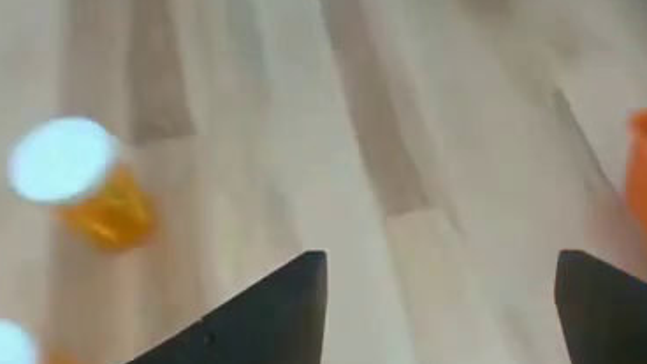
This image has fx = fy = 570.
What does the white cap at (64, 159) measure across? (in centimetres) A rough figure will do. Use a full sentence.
The white cap at (64, 159) is approximately 5 centimeters in width.
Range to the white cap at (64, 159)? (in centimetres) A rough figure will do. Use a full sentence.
The white cap at (64, 159) is at a depth of 26 centimeters.
